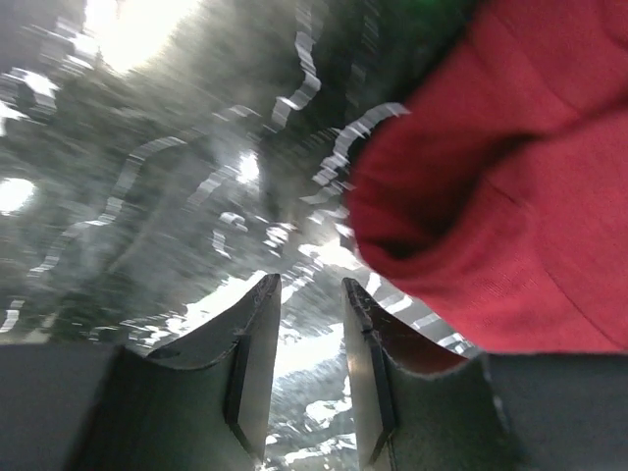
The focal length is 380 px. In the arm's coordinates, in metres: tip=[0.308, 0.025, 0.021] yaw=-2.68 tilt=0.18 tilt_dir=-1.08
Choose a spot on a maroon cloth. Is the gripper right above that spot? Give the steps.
Maroon cloth: at (510, 195)
Going straight down, the gripper lands at: (311, 264)
Error right in the image ~ 0.065 m
Error up in the image ~ 0.043 m
Image right, in the arm's axes = (cos(yaw), sin(yaw)) = (cos(-2.68), sin(-2.68)) = (-0.895, -0.445)
Image up, in the arm's axes = (-sin(yaw), cos(yaw)) = (0.445, -0.895)
Move = error right * image right + error up * image up = 0.065 * (-0.895, -0.445) + 0.043 * (0.445, -0.895) = (-0.039, -0.067) m
New position = tip + move = (0.308, 0.025) + (-0.039, -0.067) = (0.269, -0.042) m
Length of the move = sqrt((-0.039)**2 + (-0.067)**2) = 0.078 m
Lined up (within 0.02 m)? 0.078 >= 0.02, so no
